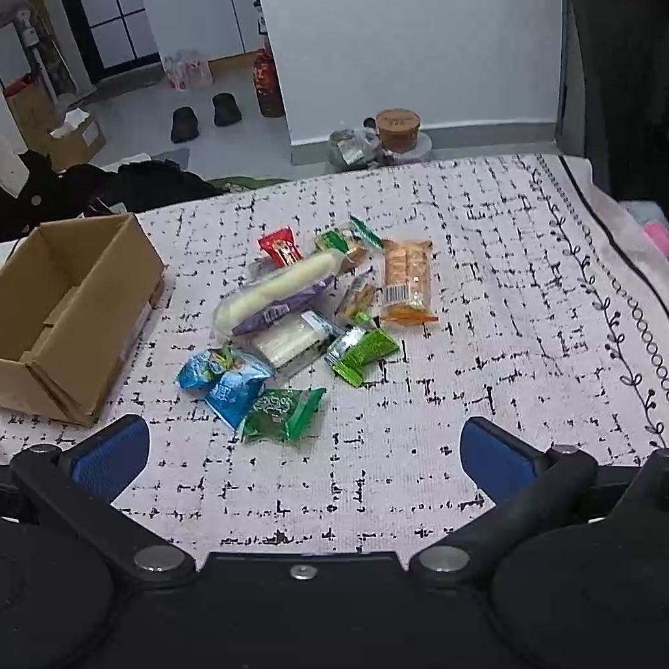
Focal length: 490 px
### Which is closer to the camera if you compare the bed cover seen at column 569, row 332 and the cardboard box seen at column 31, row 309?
The bed cover

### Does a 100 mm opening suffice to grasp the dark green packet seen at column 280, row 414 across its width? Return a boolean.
True

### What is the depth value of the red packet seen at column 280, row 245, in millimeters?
472 mm

